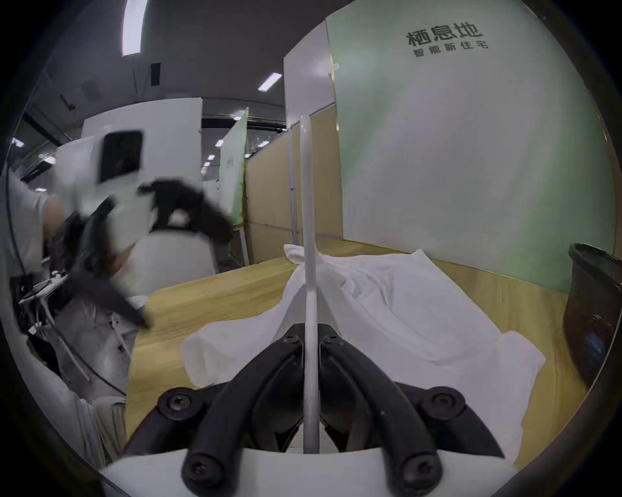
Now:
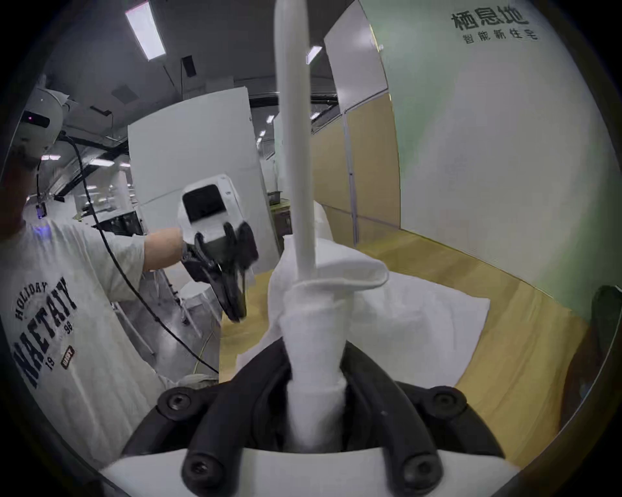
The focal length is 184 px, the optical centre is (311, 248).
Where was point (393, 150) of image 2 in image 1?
[335, 160]
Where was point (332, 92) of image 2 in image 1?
[283, 120]
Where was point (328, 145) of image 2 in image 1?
[272, 162]
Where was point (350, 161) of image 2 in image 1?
[292, 176]
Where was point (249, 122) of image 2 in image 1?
[198, 135]
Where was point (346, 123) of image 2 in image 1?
[291, 138]
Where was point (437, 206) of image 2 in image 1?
[381, 211]
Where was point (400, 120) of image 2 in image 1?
[345, 130]
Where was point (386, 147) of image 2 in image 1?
[329, 158]
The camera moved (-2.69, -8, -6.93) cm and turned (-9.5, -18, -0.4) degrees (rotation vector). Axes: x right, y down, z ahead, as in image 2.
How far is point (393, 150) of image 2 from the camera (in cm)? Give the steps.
Same point in image 1: (335, 160)
Lens distortion: too large to triangulate
Depth: about 70.2 cm
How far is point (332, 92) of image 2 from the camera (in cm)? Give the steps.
Same point in image 1: (283, 120)
Lens distortion: too large to triangulate
Depth: about 487.5 cm
